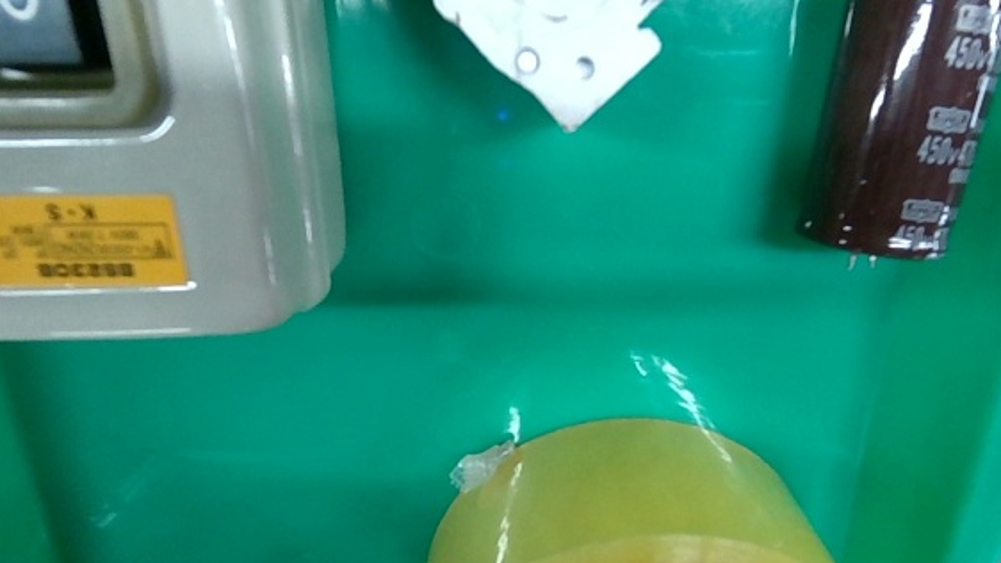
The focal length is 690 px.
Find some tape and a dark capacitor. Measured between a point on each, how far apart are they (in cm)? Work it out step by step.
Tape: at (624, 524), depth ≈ 14.0 cm
Dark capacitor: at (909, 106), depth ≈ 12.6 cm
Gap across the image ≈ 9.5 cm
Depth gap = 14.0 − 12.6 = 1.4 cm
Straight-line distance = √(gap across the image² + depth gap²) = √(9.5² + 1.4²) = 9.6 cm
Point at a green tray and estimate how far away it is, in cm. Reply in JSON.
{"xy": [503, 284], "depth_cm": 16.0}
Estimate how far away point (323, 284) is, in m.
0.125
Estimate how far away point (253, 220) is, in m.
0.104
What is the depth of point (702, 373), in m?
0.171
